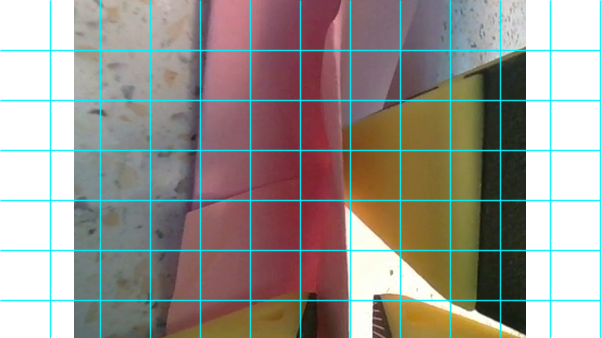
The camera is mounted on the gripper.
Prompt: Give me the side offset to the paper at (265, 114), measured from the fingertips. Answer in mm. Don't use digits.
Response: left: seventeen millimetres

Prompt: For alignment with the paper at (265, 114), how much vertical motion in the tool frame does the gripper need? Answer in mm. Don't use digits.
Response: up: forty-one millimetres

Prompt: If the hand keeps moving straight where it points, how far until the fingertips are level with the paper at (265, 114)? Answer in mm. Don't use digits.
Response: fourteen millimetres

